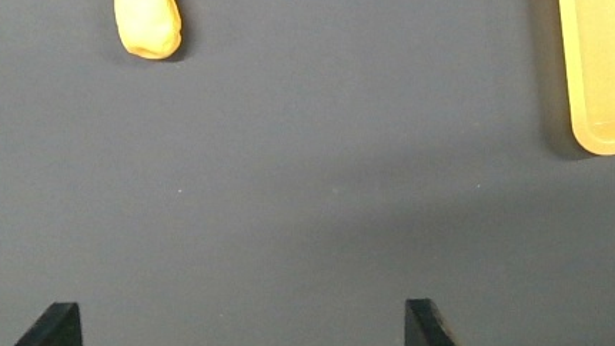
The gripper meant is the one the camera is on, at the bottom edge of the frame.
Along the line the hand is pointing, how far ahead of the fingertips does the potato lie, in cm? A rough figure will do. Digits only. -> 34
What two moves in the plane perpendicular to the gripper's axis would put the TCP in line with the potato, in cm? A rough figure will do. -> 11 left; 14 up
